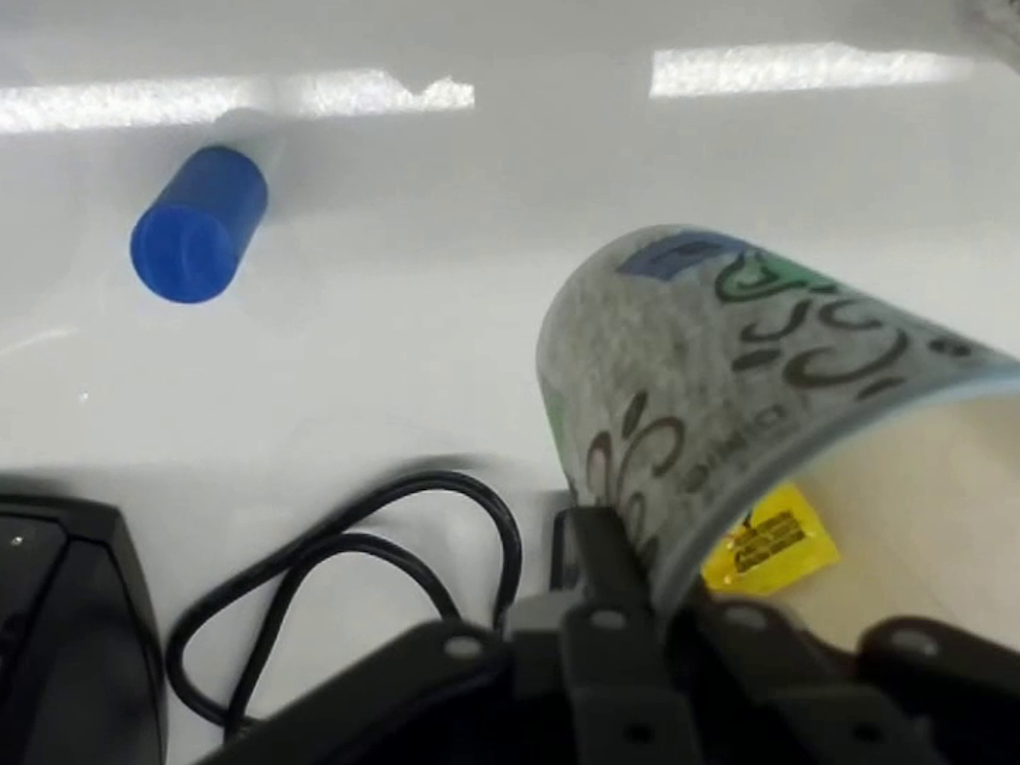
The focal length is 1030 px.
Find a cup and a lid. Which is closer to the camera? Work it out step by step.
Cup: pixel (1002, 483), depth ≈ 16.8 cm
Lid: pixel (195, 230), depth ≈ 28.0 cm
Depths: 16.8 < 28.0
Closer: cup
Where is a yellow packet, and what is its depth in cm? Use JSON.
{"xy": [776, 547], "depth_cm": 20.4}
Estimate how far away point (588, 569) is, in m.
0.145
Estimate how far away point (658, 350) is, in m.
0.167
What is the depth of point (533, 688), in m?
0.122
